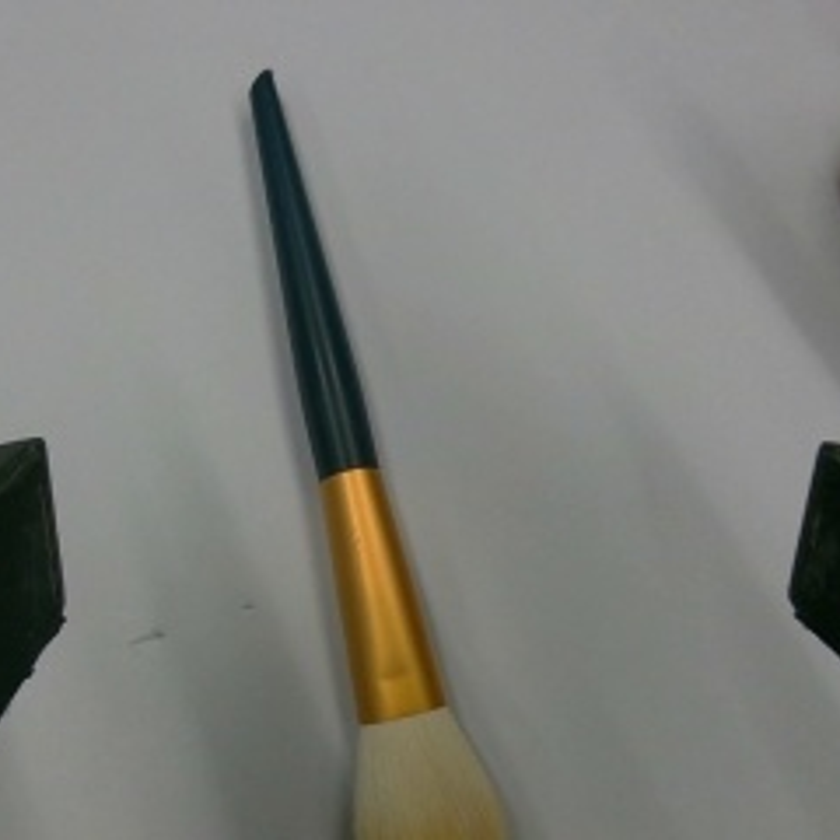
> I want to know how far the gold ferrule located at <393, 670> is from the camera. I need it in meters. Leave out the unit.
0.135
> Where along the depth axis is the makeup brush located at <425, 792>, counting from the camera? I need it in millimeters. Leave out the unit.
124
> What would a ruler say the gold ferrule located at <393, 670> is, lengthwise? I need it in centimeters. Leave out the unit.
4.5
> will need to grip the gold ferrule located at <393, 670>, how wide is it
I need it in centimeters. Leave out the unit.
1.3
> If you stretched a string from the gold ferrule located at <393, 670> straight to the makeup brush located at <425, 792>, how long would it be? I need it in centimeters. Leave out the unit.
2.0
